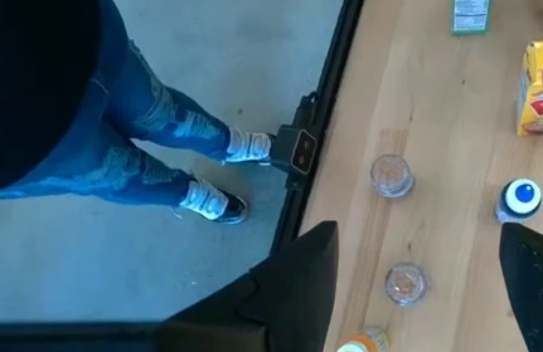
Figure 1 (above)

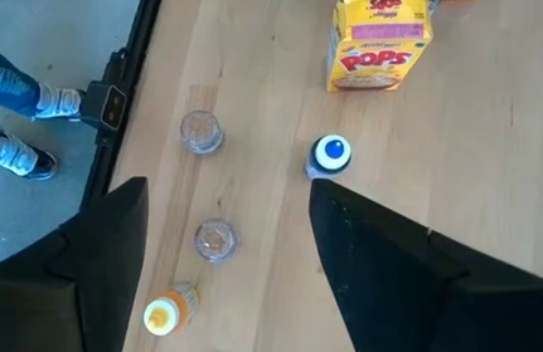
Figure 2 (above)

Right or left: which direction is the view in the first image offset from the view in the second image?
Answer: Left.
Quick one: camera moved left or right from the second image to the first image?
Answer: Left.
